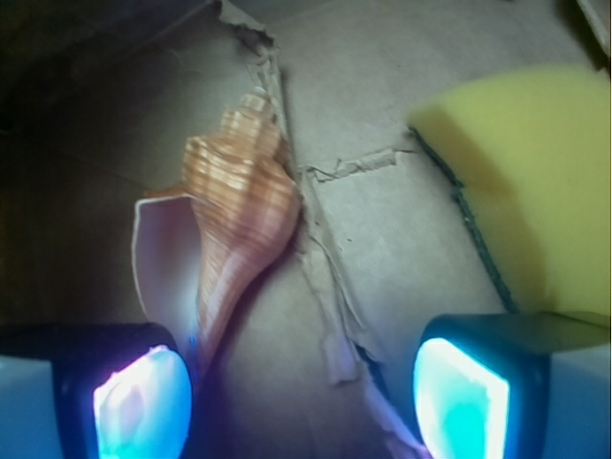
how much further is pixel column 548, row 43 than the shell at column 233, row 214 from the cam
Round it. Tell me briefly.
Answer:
About 3 centimetres.
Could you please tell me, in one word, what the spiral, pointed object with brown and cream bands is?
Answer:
Shell
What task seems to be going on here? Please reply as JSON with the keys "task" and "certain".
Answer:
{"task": "a gripper is positioned over objects on a cardboard surface, possibly to pick one up", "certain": false}
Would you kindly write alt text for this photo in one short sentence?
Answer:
A close-up gripper view of a banded seashell and a yellow sponge-like piece on a worn cardboard surface.
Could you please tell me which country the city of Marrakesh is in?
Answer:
Morocco
